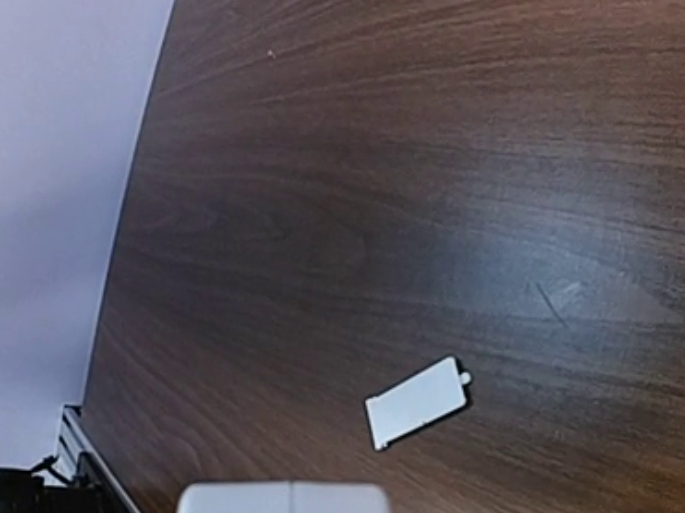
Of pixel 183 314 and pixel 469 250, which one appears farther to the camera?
pixel 183 314

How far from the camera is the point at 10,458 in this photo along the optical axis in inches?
27.13

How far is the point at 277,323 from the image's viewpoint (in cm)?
40.0

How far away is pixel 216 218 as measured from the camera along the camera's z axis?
19.48 inches

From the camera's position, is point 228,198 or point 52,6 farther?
point 52,6

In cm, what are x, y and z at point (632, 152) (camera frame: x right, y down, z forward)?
(11.6, -4.2, 23.1)

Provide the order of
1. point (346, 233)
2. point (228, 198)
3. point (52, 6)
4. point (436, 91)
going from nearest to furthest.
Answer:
1. point (436, 91)
2. point (346, 233)
3. point (228, 198)
4. point (52, 6)

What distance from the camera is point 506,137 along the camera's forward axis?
0.284 m

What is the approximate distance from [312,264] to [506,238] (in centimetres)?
14.3

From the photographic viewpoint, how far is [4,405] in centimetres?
67.8

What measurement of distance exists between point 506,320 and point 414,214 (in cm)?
8.3

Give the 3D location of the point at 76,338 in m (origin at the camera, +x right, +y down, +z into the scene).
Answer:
(-0.330, 0.102, 0.728)

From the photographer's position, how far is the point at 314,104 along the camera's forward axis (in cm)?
41.5

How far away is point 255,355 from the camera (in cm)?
41.2

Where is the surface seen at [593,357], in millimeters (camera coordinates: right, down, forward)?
(98, 38, 229)

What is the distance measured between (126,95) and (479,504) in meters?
0.661

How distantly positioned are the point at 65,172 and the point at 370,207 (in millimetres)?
498

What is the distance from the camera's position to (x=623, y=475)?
0.681ft

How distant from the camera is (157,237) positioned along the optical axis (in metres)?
0.584

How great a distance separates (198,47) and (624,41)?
0.465 meters

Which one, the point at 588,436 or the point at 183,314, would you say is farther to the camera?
the point at 183,314

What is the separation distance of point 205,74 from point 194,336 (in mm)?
254

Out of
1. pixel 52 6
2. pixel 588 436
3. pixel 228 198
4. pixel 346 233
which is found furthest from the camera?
pixel 52 6
